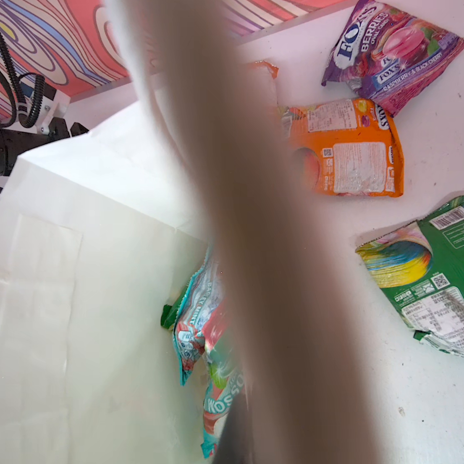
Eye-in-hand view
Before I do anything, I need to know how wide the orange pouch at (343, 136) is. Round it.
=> approximately 13 cm
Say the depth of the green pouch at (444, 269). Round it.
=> approximately 28 cm
